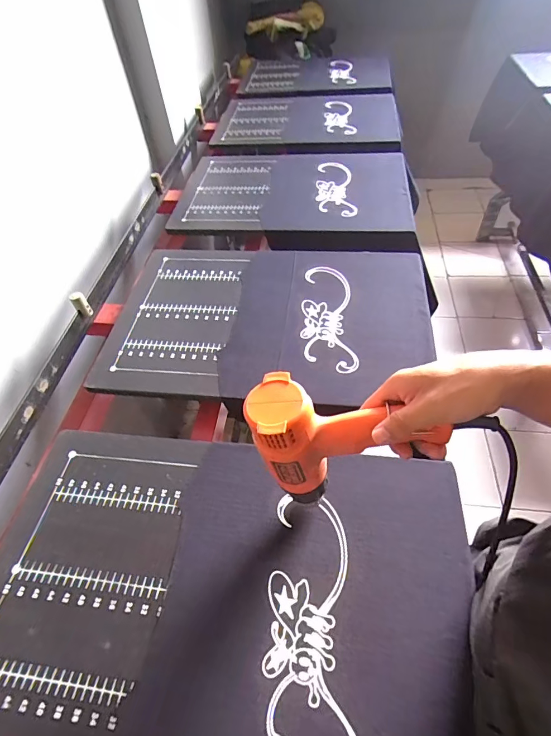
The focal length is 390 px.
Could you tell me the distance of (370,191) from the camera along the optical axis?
1.057m

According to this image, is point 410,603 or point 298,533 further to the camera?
point 298,533

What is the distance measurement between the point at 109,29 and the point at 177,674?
1435mm

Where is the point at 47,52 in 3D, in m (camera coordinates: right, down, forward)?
(-0.668, -0.925, 1.141)

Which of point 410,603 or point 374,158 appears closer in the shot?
point 410,603

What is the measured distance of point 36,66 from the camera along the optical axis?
116.2cm

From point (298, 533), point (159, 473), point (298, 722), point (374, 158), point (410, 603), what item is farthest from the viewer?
point (374, 158)

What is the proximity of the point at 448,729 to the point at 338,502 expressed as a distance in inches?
9.27

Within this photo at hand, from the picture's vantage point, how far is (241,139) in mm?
1322

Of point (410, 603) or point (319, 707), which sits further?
point (410, 603)

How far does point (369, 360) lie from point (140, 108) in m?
1.111

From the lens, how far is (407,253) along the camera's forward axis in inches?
34.11

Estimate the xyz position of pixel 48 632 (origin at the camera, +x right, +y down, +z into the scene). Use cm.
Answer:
(-26.3, 30.6, 45.6)

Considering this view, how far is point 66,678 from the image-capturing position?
0.431m

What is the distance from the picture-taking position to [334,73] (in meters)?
1.689

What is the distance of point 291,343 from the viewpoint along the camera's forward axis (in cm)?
71.7

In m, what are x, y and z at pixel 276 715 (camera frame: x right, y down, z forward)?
(0.001, 0.350, 0.400)

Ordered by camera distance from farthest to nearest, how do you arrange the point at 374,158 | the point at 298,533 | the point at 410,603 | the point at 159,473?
1. the point at 374,158
2. the point at 159,473
3. the point at 298,533
4. the point at 410,603

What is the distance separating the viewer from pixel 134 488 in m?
0.563

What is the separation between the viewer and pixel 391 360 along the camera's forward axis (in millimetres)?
679

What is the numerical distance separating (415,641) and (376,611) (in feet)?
0.153

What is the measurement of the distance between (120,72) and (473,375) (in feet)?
4.379

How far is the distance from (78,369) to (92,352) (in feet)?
0.180
